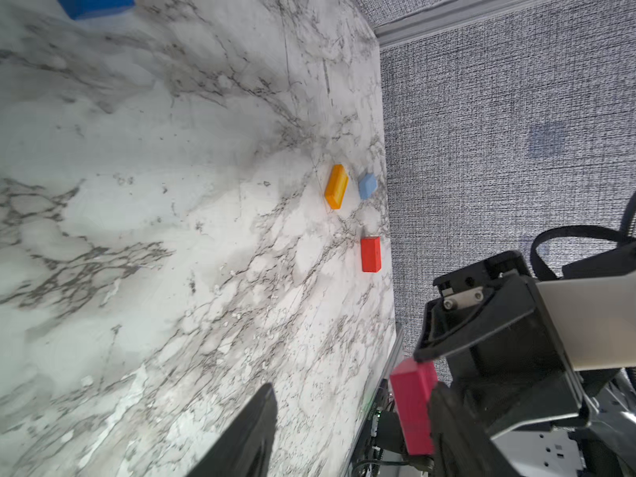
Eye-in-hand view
Between the spot at pixel (74, 427) and the spot at pixel (131, 119), the nearer to the camera turns out to be the spot at pixel (74, 427).
The direct distance between the spot at pixel (458, 47) and the spot at pixel (161, 102) works out to 65.9cm.
Of the spot at pixel (458, 47) and the spot at pixel (119, 55), the one in front from the camera's view is the spot at pixel (119, 55).
Of the spot at pixel (161, 102) and the spot at pixel (76, 359), the camera is closer to the spot at pixel (76, 359).
The camera sees the spot at pixel (280, 70) at a depth of 29.7cm.
